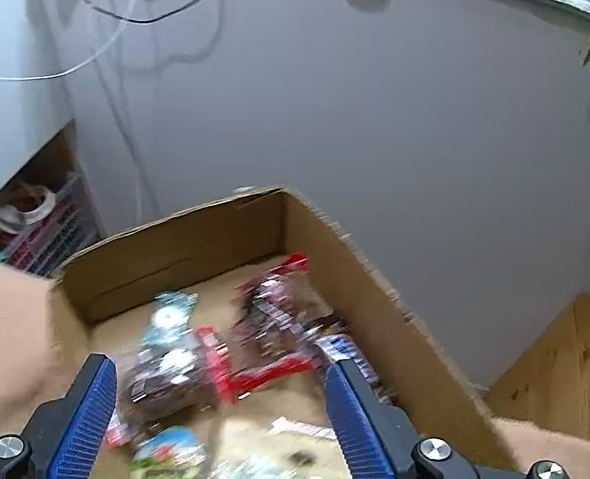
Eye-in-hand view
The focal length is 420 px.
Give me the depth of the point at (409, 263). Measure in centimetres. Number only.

70.0

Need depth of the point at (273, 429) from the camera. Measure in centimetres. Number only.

19.2

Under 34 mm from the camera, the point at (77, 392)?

No

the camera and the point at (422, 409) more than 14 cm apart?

Yes

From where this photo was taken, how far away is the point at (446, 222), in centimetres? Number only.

62.2

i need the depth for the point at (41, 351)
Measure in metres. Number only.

0.244

